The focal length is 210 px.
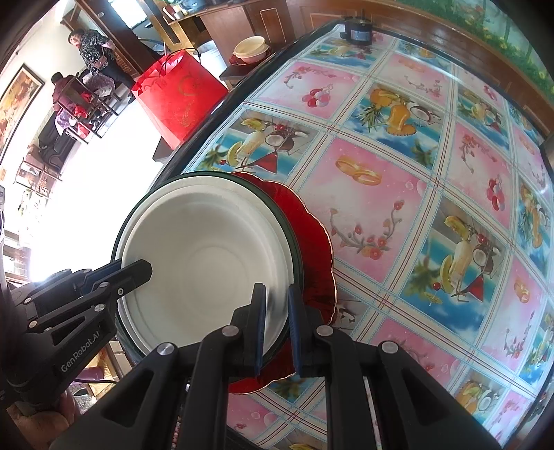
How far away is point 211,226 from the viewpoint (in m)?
0.158

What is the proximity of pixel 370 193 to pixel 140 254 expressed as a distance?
8.85 inches

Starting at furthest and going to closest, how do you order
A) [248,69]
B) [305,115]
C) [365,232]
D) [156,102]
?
[248,69]
[156,102]
[305,115]
[365,232]

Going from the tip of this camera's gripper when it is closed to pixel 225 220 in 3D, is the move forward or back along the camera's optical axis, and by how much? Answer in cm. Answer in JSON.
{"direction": "forward", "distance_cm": 2.1}

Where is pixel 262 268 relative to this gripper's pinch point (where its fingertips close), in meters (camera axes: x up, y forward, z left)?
(0.013, 0.015, 0.010)

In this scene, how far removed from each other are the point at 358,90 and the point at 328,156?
140 mm

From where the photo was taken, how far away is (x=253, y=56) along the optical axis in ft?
2.218

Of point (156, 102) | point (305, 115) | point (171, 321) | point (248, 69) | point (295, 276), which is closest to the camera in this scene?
point (295, 276)

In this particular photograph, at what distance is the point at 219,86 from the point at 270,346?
2.311 ft

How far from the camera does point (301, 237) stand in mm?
165

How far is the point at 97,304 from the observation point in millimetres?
91

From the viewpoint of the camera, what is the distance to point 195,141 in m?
0.281

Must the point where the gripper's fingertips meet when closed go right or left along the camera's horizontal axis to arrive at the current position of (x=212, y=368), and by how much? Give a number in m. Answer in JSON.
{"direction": "left", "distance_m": 0.021}

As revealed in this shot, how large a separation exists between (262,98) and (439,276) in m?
0.332

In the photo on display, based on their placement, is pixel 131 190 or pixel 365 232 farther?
pixel 131 190

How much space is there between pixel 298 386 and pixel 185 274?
5.97 inches

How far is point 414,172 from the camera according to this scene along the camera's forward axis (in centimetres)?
19.7

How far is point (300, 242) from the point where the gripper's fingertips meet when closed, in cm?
5.1

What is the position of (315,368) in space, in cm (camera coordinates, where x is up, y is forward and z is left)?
(-4.8, 6.5, -1.5)

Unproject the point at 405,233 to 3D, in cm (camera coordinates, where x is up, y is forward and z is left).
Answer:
(0.1, 18.6, -13.1)

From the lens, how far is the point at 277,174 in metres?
0.235

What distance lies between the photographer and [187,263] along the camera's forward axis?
0.168 metres

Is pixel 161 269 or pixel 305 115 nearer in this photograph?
pixel 161 269

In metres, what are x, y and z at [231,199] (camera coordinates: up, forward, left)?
(0.023, 0.138, 0.029)

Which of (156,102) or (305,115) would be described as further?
(156,102)

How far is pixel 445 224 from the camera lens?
0.576ft

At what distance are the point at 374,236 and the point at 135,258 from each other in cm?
21.7
